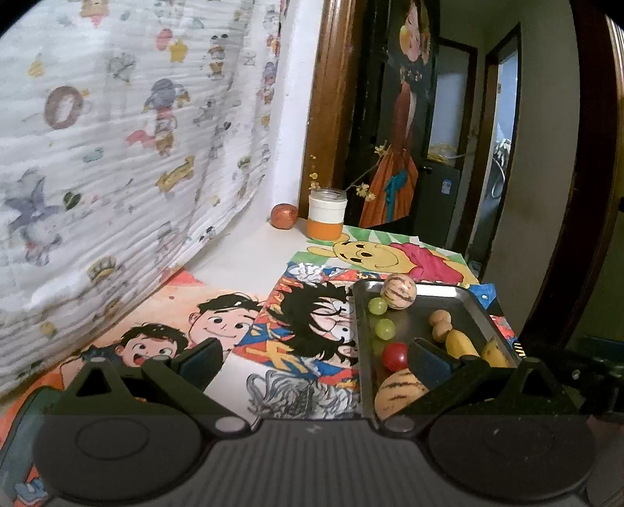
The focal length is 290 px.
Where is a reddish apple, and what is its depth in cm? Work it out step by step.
Position in the image: (284, 213)
Opposite edges: (270, 216), (297, 216)
Span in pixels = 297 − 270 = 27 px
Actual span ≈ 6.3 cm
Depth = focal length × actual span ÷ span in pixels = 290 × 6.3 ÷ 27 = 67.7 cm
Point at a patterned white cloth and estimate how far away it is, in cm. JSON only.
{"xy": [135, 110], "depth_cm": 20.1}
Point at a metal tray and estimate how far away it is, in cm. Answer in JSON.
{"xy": [471, 319], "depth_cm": 38.3}
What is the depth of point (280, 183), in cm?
71.7
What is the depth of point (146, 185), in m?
0.253
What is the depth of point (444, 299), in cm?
43.7
